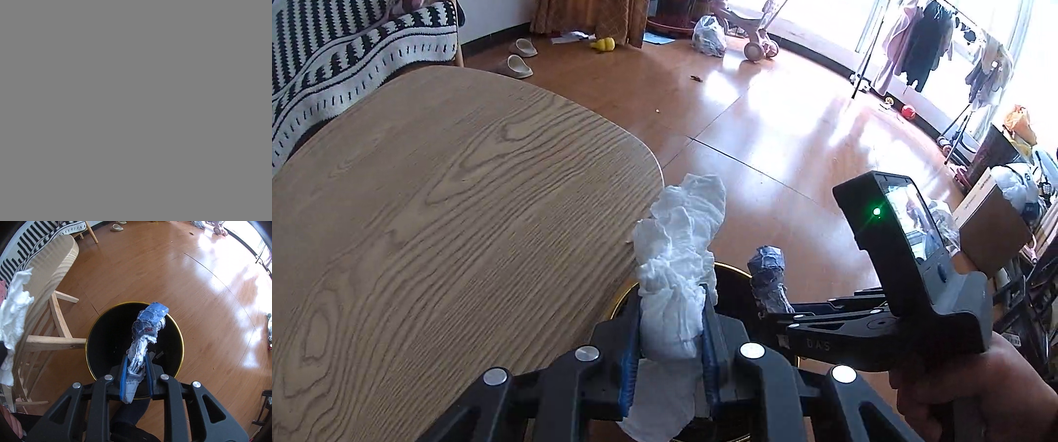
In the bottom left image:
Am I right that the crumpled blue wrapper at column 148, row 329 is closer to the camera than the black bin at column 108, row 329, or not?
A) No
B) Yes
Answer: B)
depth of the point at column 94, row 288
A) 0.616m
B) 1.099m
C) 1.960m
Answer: A)
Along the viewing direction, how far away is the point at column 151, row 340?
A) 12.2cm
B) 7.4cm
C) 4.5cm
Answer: A)
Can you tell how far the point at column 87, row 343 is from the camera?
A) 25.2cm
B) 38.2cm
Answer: A)
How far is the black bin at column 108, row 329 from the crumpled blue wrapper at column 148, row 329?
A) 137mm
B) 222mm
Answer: B)
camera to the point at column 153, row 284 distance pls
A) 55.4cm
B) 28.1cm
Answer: A)
